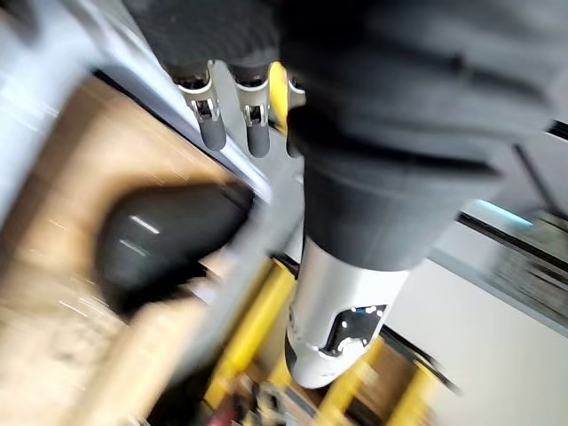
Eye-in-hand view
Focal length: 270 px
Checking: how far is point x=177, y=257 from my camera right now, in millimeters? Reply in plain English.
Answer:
The distance from the camera to point x=177, y=257 is 354 mm.
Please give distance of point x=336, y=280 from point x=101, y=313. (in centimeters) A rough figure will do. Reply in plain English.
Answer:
Point x=336, y=280 and point x=101, y=313 are 34 cm apart.
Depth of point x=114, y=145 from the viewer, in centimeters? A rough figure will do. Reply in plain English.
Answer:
The range from the camera to point x=114, y=145 is 22 cm.
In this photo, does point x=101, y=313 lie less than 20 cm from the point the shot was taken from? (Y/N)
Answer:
N
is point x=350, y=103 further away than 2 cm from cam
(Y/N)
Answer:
Y
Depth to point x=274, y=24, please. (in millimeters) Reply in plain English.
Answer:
The depth of point x=274, y=24 is 67 mm.
